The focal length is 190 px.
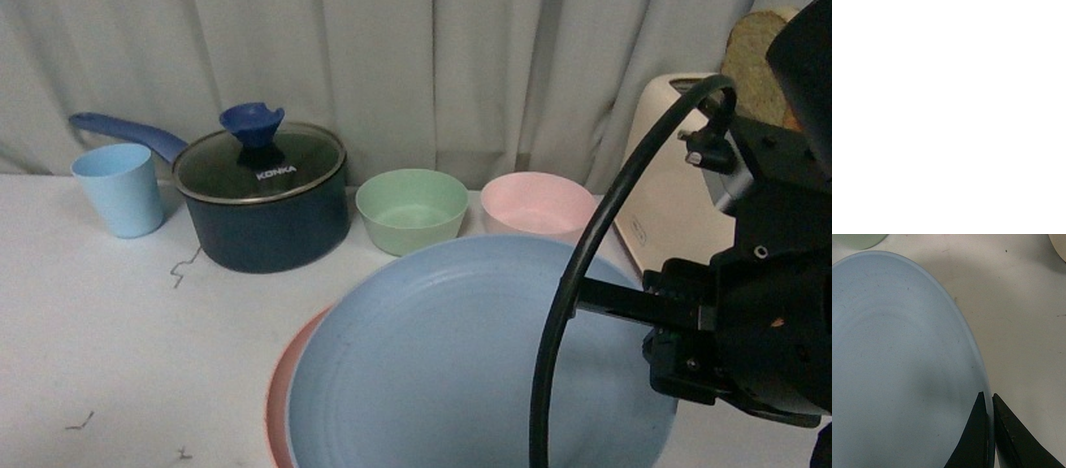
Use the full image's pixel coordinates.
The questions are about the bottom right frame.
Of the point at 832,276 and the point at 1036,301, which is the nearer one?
the point at 832,276

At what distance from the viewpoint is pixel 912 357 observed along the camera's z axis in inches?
5.39

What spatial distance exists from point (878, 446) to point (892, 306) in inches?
4.11

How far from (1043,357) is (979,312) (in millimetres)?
80

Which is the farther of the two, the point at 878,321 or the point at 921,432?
the point at 878,321

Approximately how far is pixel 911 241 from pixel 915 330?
0.171m

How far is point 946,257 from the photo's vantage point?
0.230 metres

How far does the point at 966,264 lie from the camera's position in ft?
0.724

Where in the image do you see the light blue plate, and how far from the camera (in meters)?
[886,370], 0.147 meters

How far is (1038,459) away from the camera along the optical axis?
5.8cm

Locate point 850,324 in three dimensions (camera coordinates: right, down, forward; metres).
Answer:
(-0.084, -0.023, 0.171)

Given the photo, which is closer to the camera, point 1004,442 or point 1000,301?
point 1004,442

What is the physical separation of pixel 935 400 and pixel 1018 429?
0.065 meters

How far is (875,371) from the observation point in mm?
152

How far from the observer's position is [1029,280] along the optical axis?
19.3 centimetres

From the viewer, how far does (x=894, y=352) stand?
0.145 metres

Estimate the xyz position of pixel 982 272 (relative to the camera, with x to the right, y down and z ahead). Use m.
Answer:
(0.038, -0.087, 0.213)

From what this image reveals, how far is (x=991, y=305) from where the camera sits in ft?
0.663
